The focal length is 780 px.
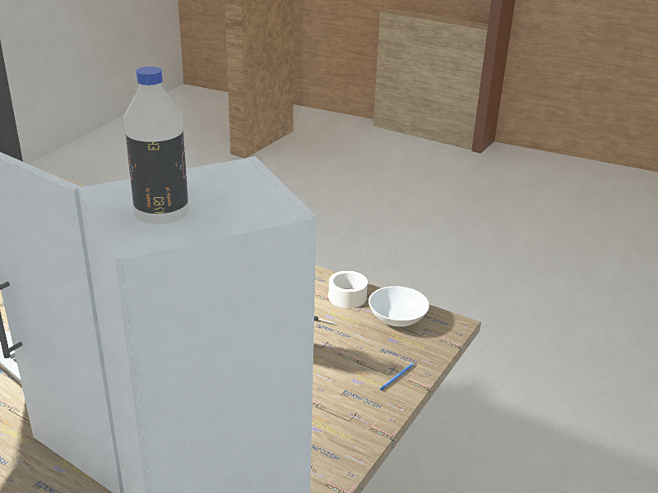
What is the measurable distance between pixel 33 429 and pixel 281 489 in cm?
54.3

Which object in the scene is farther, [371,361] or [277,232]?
[371,361]

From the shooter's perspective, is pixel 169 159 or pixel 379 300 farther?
pixel 379 300

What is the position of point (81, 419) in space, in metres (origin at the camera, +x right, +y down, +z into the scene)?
(-0.426, 0.297, 1.337)

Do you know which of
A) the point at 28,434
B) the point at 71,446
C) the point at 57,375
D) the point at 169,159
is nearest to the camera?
the point at 169,159

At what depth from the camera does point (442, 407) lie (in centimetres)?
276.3

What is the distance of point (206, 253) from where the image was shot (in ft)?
3.152

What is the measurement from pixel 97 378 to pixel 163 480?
8.87 inches

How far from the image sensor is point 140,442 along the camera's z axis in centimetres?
105.9

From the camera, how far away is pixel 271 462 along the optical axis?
3.921 ft

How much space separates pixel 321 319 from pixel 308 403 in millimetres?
674

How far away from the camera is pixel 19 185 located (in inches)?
45.00

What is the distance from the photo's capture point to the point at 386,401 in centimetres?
161.1

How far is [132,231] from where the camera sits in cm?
96.9

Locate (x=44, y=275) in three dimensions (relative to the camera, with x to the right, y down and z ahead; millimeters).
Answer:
(-441, 45, 1207)

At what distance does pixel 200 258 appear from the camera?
96.0 centimetres

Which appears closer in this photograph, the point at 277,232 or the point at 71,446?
the point at 277,232

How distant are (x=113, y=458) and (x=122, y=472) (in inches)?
1.17

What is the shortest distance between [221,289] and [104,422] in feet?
1.458

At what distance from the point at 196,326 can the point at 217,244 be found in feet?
0.394

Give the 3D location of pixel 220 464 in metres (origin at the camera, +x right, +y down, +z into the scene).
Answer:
(-0.159, 0.322, 1.146)

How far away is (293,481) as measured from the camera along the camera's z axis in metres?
1.239

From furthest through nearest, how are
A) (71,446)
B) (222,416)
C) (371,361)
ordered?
(371,361)
(71,446)
(222,416)
